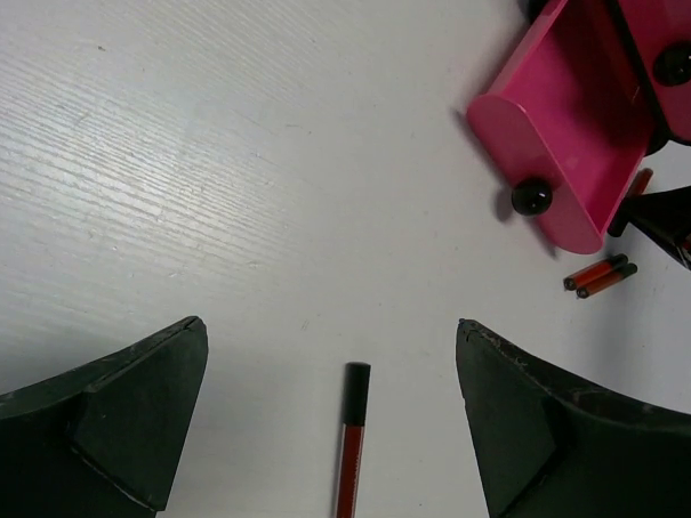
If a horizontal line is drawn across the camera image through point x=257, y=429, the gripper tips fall above it.
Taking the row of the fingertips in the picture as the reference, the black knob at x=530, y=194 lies above it.
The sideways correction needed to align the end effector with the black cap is 0.5 in to the right.
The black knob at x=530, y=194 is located 10.0 in from the end effector's fingertips.
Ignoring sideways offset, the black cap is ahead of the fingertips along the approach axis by 2.0 in.
